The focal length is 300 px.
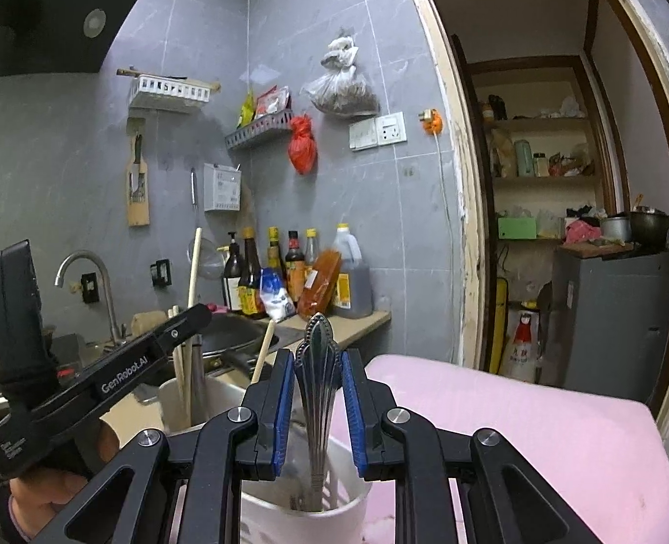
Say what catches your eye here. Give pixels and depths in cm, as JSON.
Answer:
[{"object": "metal fork", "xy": [317, 384], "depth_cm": 10.9}, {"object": "white utensil holder", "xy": [306, 535], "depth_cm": 9.1}]

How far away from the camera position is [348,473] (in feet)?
0.433

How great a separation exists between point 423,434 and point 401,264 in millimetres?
750

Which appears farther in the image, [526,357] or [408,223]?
[526,357]

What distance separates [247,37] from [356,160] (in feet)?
2.841

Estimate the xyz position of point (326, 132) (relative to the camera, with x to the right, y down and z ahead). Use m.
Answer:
(-0.018, -0.435, 0.867)

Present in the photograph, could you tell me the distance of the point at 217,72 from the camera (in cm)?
91.5

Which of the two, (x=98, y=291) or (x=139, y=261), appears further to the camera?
(x=139, y=261)

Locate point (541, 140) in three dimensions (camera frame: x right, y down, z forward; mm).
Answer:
(1383, -868, 1488)

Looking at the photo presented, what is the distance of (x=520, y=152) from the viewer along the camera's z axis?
61.61 inches

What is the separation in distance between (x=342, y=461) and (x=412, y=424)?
88mm

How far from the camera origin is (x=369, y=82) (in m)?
0.753

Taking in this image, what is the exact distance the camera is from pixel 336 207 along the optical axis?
89.1cm

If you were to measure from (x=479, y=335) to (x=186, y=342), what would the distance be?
72.5 centimetres

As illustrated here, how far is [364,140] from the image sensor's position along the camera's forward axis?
79.3 centimetres

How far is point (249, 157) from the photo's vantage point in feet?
3.514

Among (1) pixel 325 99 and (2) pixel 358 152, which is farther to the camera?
(2) pixel 358 152

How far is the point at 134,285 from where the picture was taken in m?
0.737
